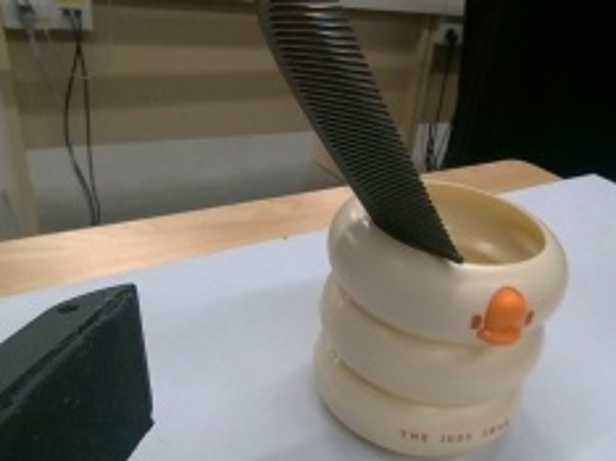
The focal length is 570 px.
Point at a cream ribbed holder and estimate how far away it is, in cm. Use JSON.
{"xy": [427, 349], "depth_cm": 22.5}
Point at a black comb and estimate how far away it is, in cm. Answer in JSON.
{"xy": [309, 32], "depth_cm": 15.8}
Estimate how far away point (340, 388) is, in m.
0.26
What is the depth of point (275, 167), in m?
2.30
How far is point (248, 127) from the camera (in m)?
1.65
